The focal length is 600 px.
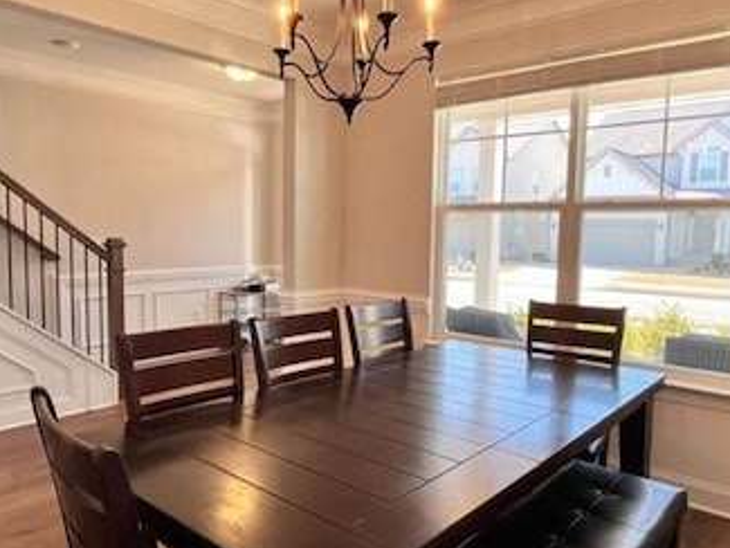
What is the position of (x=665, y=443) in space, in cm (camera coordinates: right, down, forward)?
(146, 82, 295)

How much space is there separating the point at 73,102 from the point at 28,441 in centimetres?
288

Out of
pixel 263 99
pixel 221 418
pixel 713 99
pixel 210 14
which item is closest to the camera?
pixel 221 418

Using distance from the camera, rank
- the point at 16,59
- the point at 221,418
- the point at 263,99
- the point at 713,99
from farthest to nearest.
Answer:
the point at 263,99 → the point at 16,59 → the point at 713,99 → the point at 221,418

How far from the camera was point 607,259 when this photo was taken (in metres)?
3.13

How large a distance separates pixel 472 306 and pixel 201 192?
11.2 ft

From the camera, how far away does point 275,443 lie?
160 centimetres

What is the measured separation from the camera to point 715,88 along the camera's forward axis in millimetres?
2774

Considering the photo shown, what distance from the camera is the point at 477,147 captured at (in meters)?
3.59

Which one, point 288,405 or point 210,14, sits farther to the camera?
point 210,14

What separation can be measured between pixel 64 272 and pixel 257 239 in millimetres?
2199

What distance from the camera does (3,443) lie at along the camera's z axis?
345 cm

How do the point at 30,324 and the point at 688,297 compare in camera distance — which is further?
the point at 30,324

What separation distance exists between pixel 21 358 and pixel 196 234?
2467mm

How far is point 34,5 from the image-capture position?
2.63 m

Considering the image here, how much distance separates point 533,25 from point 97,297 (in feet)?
12.9

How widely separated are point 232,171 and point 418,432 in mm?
5063

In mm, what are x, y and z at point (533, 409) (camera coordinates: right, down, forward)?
(534, 433, 1925)

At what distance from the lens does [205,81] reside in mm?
5538

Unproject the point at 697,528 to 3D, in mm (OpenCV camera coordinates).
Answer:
(1455, 1119, 2666)

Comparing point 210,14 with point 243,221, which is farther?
point 243,221

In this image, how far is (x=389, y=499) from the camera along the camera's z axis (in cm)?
129

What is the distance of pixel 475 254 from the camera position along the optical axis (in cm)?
365
